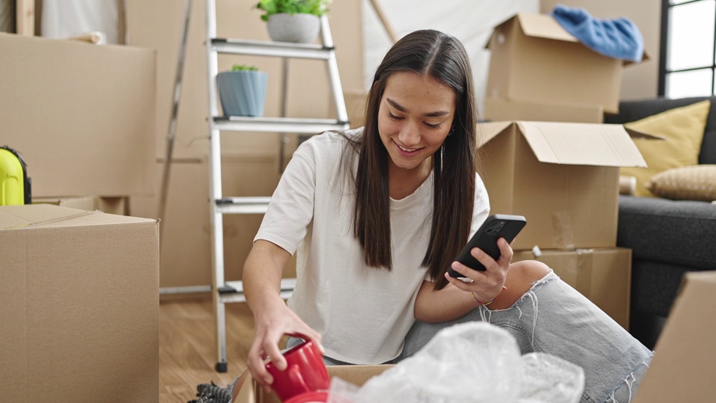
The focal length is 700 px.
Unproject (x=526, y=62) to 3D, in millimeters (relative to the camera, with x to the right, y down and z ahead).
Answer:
(572, -471, 2370)

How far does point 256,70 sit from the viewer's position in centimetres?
204

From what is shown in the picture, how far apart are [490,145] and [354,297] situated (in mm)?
792

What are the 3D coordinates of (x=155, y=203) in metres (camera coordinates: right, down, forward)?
(-0.78, 0.01, 2.71)

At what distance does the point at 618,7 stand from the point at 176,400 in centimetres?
249

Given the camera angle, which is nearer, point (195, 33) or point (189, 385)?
point (189, 385)

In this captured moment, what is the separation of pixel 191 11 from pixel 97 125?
0.78 meters

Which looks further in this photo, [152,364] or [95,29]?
[95,29]

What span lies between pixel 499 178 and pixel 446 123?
2.45ft

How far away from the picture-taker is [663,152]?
2435 millimetres

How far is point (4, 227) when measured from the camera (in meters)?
1.02

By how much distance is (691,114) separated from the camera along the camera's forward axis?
2.44 metres

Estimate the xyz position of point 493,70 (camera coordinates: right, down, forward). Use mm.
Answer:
(481, -463, 2482)

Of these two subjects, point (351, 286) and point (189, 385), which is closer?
point (351, 286)

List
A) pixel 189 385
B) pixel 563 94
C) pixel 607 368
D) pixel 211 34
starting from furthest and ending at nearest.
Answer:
pixel 563 94, pixel 211 34, pixel 189 385, pixel 607 368

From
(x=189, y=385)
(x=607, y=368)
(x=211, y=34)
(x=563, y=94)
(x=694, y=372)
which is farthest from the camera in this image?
(x=563, y=94)

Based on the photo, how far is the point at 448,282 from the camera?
122 centimetres

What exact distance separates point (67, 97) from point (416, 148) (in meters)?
1.13

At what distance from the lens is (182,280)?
109 inches

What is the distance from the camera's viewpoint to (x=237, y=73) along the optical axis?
1978mm

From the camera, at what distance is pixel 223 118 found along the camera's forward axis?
1929mm

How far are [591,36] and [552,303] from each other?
58.9 inches

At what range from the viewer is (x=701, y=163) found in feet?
7.96
